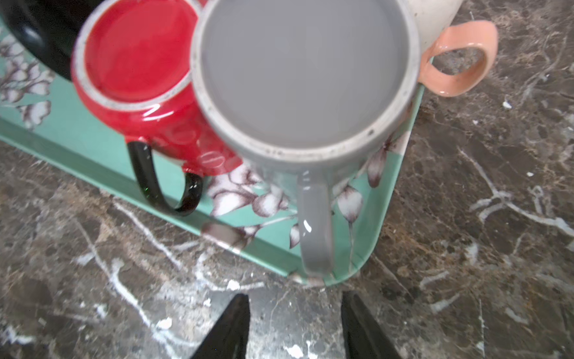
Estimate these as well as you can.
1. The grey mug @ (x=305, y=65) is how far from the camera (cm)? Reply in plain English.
The estimated depth of the grey mug @ (x=305, y=65) from the camera is 7.1 cm.
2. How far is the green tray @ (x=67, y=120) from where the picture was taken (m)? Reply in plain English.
From the viewpoint of this photo, the green tray @ (x=67, y=120) is 0.212 m away.
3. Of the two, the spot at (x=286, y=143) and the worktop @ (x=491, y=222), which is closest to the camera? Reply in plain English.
In the comparison between the spot at (x=286, y=143) and the worktop @ (x=491, y=222), the closer to the camera is the spot at (x=286, y=143).
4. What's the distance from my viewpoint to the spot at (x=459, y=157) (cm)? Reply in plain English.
Along the camera's viewing axis, the spot at (x=459, y=157) is 17.4 cm out.
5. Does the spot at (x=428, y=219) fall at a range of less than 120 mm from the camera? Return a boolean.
false
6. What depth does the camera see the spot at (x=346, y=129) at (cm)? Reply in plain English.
The distance between the lens and the spot at (x=346, y=129) is 6.4 cm.
